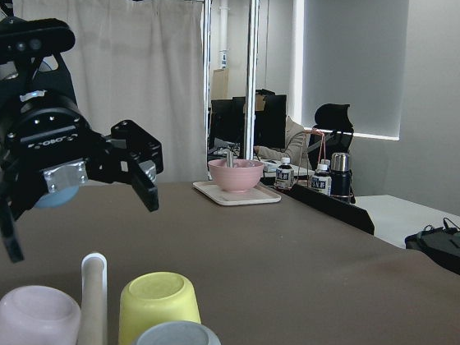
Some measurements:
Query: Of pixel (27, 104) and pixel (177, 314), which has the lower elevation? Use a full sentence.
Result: The one that's lower is pixel (177, 314).
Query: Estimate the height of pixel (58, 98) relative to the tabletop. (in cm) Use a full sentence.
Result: Pixel (58, 98) is 30.8 cm above the tabletop.
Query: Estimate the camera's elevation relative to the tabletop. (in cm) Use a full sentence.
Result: The lens's height over the tabletop is 30.6 cm.
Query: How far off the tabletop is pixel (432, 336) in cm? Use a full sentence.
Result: Pixel (432, 336) is 0.0 cm above the tabletop.
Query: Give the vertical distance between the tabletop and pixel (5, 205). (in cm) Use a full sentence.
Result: Relative to the tabletop, the height of pixel (5, 205) is 22.8 cm.
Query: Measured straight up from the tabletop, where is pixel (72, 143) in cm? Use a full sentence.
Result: Pixel (72, 143) is 27.0 cm above the tabletop.
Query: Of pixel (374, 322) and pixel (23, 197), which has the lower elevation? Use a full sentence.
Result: The one that's lower is pixel (374, 322).
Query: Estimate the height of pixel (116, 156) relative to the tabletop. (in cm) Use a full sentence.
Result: Relative to the tabletop, the height of pixel (116, 156) is 25.8 cm.
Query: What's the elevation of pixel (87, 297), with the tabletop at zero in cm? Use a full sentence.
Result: Measured up from the tabletop, pixel (87, 297) is at 17.1 cm.
